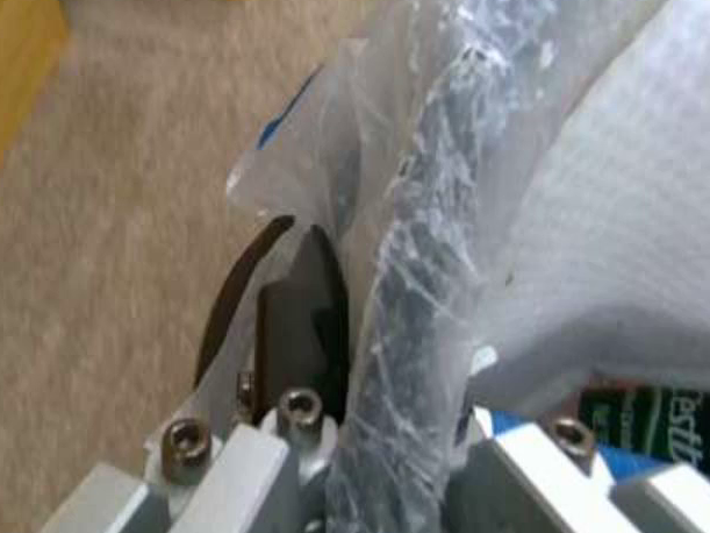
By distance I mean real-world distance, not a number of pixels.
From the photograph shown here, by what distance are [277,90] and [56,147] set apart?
0.637 feet

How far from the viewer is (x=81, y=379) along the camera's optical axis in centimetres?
38.5

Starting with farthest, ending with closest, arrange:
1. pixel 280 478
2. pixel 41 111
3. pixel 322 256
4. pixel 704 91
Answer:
pixel 41 111
pixel 322 256
pixel 704 91
pixel 280 478

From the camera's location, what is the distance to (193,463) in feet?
0.296

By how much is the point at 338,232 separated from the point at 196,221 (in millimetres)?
336

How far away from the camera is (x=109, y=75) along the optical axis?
1.611 feet

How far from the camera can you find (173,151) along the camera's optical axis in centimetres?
46.7

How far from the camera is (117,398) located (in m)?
0.383

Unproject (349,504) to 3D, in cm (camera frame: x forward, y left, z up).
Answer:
(8.9, 0.1, -2.8)

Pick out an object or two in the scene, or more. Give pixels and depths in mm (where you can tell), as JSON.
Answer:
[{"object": "white tissue", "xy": [666, 224], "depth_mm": 123}, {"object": "green-labelled bottle", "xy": [695, 440]}]

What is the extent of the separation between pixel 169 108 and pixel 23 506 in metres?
0.267

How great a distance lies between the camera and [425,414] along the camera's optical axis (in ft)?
0.293

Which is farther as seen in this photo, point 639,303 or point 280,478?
point 639,303

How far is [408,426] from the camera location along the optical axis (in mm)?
89

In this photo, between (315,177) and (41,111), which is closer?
(315,177)

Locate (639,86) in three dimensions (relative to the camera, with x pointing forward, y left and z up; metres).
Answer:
(0.106, -0.049, 0.023)

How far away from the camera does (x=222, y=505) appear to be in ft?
0.253
